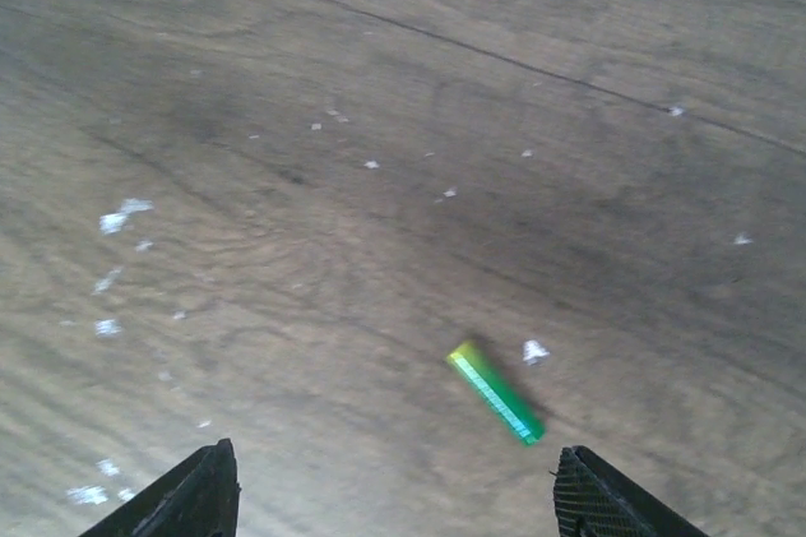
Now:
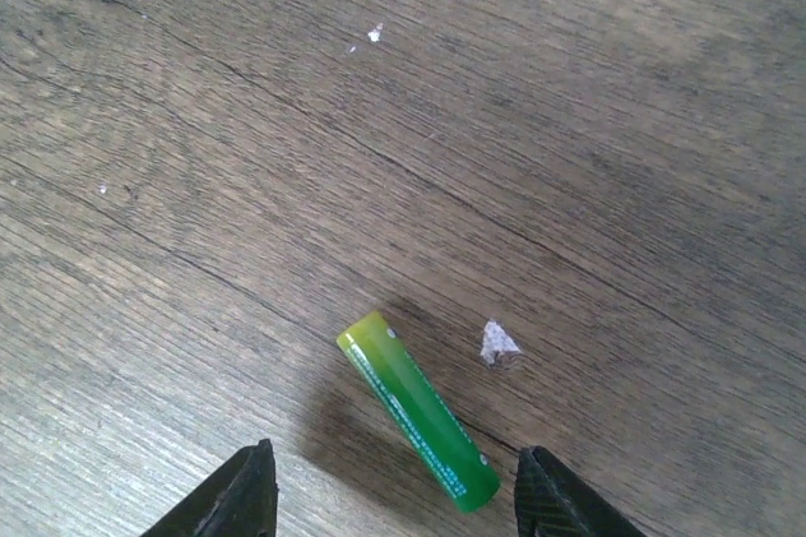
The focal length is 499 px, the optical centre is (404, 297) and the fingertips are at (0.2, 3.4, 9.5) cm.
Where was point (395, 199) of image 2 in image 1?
[469, 278]
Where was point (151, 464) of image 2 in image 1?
[332, 449]
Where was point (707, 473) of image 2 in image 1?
[657, 413]
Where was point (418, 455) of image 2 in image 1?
[496, 422]
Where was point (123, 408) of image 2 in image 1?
[313, 415]
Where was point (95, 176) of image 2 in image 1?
[291, 278]
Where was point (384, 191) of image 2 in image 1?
[463, 275]
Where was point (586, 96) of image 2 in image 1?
[565, 217]
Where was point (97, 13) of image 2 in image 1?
[291, 189]
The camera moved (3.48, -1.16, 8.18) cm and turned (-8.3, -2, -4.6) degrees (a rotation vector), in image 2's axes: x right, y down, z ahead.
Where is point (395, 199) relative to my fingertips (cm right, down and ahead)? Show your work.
Same point in image 1: (469, 278)
Lens distortion: small
Corrected for the turn = (469, 278) rotated by (8.3, 2, 4.6) degrees = (492, 211)
Shift in x = 492 - 395 = 97 px
Pixels from centre = 492 - 404 = 88 px
Depth = (focal length * move right - pixels from centre * move ahead) / shift = (499 * 3.48 - 88 * 8.18) / 97 = (1736.52 - 719.84) / 97 = 1016.68 / 97 = 10.5 cm
Right of the camera = (x - centre x) * depth / focal length = (395 - 404) * 10.5 / 499 = -0.2 cm
Down from the camera = (y - centre y) * depth / focal length = (199 - 297) * 10.5 / 499 = -2.1 cm
From the fingertips = (right, down, depth) - fingertips = (-0.2, -2.1, 10.5) - (0.2, 3.4, 9.5) = (-0.4, -5.5, 1.0) cm
If I closed now, would that point be between the fingertips? no
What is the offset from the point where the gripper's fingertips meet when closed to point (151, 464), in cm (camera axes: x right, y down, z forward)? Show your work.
Same point in image 1: (332, 449)
Lens distortion: small
Corrected for the turn = (332, 449) rotated by (8.3, 2, 4.6) degrees = (343, 367)
Shift in x = 343 - 151 = 192 px
Pixels from centre = 343 - 404 = -61 px
Depth = (focal length * move right - pixels from centre * move ahead) / shift = (499 * 3.48 - (-61) * 8.18) / 192 = (1736.52 - (-498.98)) / 192 = 2235.5 / 192 = 11.6 cm
Right of the camera = (x - centre x) * depth / focal length = (151 - 404) * 11.6 / 499 = -5.9 cm
Down from the camera = (y - centre y) * depth / focal length = (464 - 297) * 11.6 / 499 = 3.9 cm
From the fingertips = (right, down, depth) - fingertips = (-5.9, 3.9, 11.6) - (0.2, 3.4, 9.5) = (-6.1, 0.5, 2.1) cm
If I closed now, would that point be between the fingertips? no
